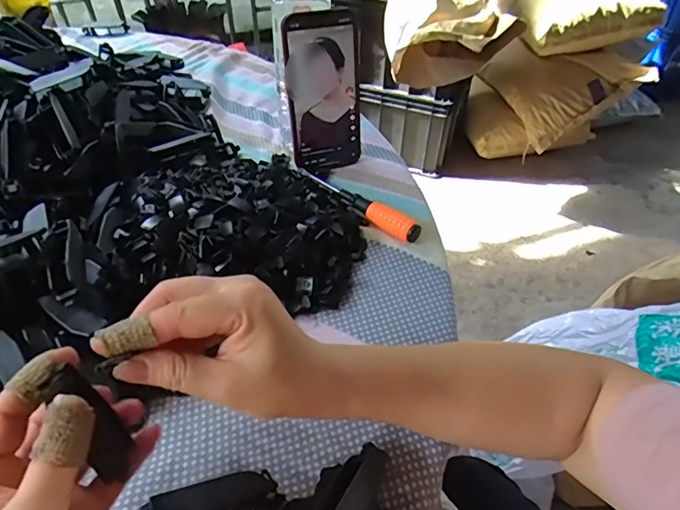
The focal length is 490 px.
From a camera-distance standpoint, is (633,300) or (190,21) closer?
(633,300)

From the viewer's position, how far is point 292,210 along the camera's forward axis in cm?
44.2

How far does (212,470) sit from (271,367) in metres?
0.114

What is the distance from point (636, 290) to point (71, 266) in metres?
1.071

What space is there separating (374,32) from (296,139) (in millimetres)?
1342

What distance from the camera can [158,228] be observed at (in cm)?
41.7

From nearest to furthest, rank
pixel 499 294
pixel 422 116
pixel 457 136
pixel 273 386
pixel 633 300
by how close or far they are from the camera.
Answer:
1. pixel 273 386
2. pixel 633 300
3. pixel 499 294
4. pixel 422 116
5. pixel 457 136

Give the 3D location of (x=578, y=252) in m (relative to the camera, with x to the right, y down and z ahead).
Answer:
(0.795, -0.007, 1.652)

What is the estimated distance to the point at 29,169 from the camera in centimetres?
43.2

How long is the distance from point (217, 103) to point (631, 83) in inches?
73.80

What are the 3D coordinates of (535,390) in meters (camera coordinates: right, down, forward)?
(0.127, 0.088, 0.320)

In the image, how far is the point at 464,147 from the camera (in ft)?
6.806

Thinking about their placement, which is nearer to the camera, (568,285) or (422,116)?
(568,285)

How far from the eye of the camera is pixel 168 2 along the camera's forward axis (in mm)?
2406

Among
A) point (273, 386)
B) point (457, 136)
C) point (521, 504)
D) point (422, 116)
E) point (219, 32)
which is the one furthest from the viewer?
point (219, 32)

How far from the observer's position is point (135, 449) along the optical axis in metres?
0.269

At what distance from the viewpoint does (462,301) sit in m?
1.537

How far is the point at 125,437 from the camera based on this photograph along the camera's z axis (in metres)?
0.261

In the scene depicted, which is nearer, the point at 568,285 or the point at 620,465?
the point at 620,465

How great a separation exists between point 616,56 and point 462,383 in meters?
2.164

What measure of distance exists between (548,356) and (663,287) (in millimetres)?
852

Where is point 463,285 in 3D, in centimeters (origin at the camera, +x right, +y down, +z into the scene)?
(38.9, 9.8, 155.9)

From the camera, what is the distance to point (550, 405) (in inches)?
12.59
